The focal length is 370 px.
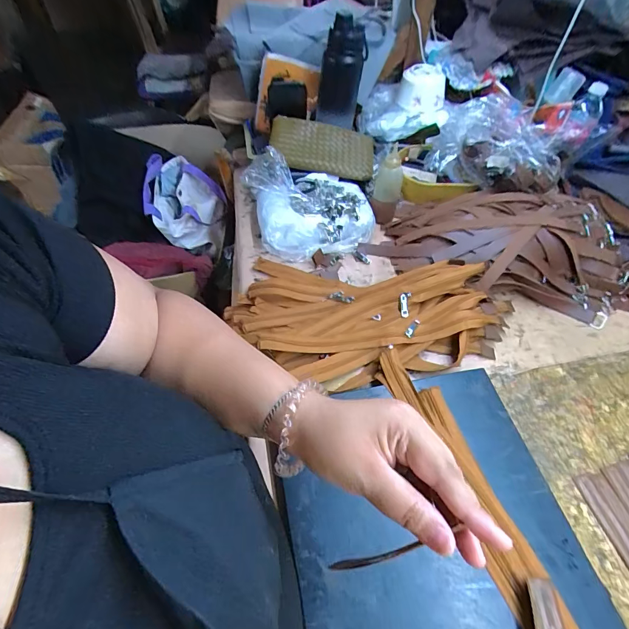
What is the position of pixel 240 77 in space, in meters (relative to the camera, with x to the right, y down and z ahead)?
(-0.167, -0.536, 0.837)

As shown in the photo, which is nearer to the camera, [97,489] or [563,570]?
[97,489]

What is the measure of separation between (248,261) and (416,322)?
302 mm

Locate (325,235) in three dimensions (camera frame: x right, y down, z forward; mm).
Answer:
(20, -140, 653)

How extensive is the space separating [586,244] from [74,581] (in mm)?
745

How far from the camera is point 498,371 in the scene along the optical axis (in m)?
0.531

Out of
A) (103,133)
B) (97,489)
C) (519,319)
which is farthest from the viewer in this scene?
(103,133)

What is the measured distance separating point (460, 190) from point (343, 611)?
68.4 cm

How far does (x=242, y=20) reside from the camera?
2.586 ft

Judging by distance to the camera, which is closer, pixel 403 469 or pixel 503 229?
pixel 403 469

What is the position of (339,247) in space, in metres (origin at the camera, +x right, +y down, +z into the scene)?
(0.045, -0.120, 0.661)

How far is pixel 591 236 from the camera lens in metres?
0.612

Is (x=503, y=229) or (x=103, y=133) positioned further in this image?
(x=103, y=133)

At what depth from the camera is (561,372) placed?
53.2 centimetres

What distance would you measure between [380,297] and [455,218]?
208mm

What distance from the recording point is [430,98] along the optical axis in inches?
29.79

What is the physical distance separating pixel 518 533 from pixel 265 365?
0.325 metres

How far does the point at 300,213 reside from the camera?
65.9 centimetres

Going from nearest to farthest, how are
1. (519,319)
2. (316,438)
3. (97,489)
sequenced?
1. (97,489)
2. (316,438)
3. (519,319)

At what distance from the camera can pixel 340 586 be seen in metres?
0.354

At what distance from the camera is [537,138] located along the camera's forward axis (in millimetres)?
724

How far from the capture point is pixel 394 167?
2.120 ft

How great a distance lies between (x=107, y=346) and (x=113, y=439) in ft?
0.265
